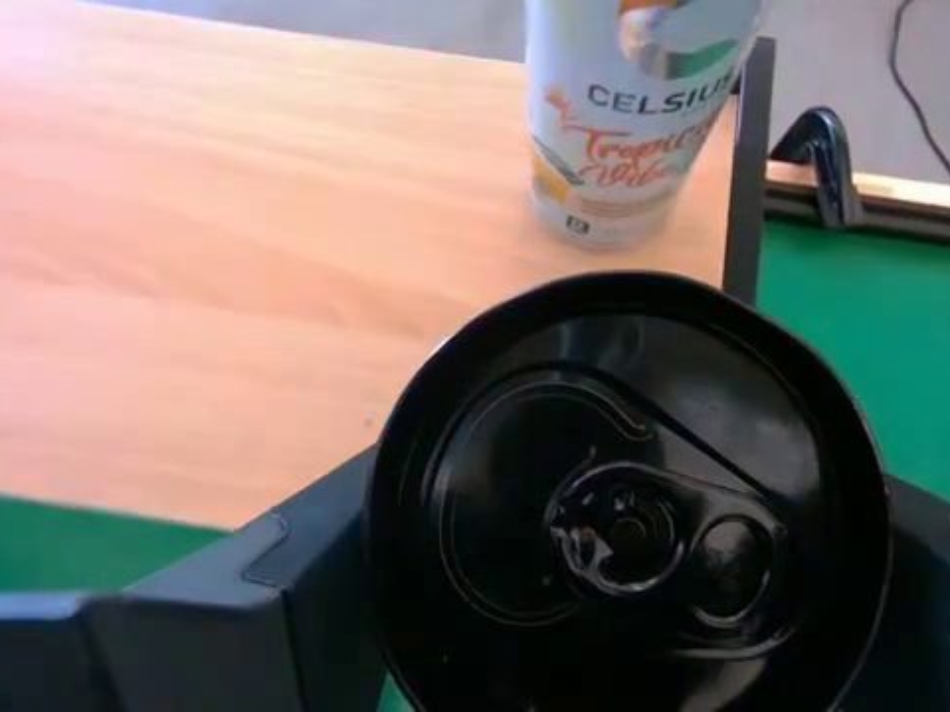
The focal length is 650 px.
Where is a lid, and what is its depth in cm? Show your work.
Location: (626, 511)
Edges: (371, 491), (883, 491)
Apparent size = 883 - 371 = 512 px
True size ~ 6.1 cm
Distance from the camera = focal length * true size / apparent size = 650 * 6.1 / 512 = 7.7 cm
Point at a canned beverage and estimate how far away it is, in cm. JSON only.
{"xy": [632, 58], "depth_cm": 13.6}
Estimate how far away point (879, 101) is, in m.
1.440
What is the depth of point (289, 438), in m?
0.231
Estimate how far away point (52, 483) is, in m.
0.224
